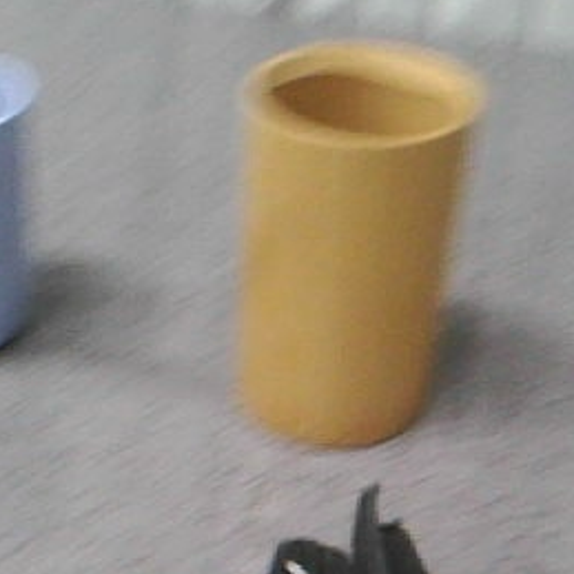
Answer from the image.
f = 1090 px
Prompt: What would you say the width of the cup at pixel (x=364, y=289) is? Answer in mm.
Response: about 74 mm

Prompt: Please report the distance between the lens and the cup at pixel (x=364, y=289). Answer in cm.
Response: about 38.1 cm

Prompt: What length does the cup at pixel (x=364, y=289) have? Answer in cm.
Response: about 15.2 cm

